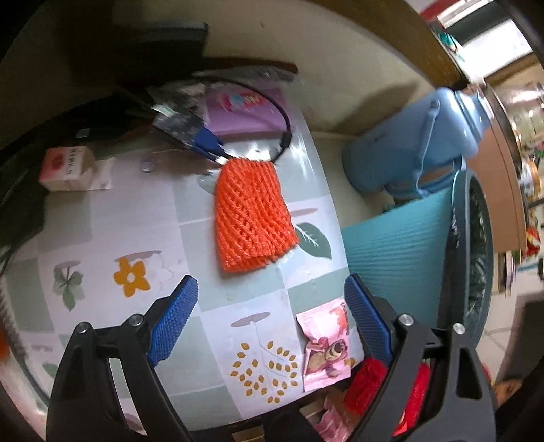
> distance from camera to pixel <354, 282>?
4.0in
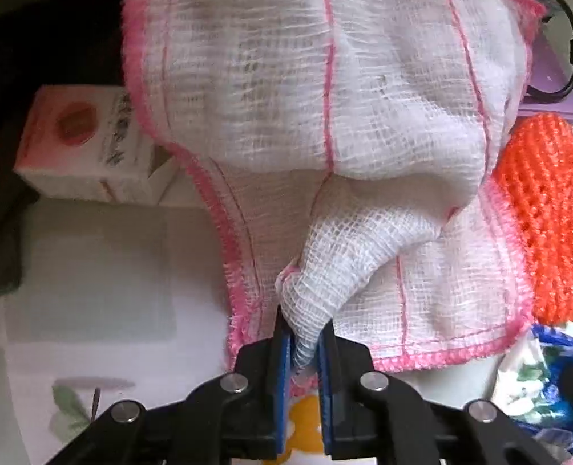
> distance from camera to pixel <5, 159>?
5.5in
